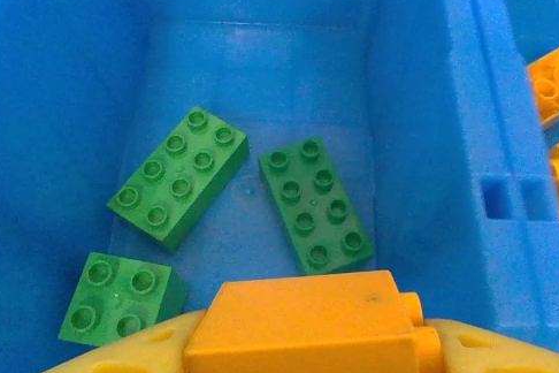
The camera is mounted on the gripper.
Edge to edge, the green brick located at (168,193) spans 1.4 inches.
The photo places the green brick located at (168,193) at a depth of 7.9 inches.
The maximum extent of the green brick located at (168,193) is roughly 2.5 inches.
